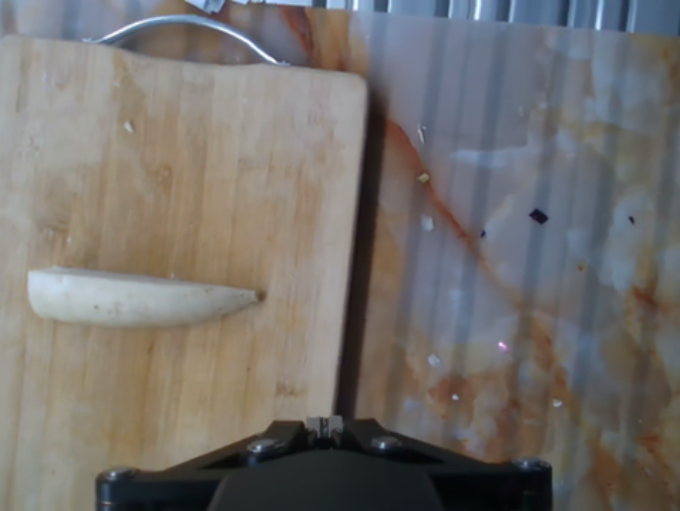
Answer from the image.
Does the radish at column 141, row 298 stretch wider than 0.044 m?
No.
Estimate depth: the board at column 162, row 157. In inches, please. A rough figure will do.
Roughly 16 in.
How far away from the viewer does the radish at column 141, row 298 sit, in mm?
Roughly 381 mm.
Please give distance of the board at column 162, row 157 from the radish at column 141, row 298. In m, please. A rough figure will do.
Roughly 0.09 m.
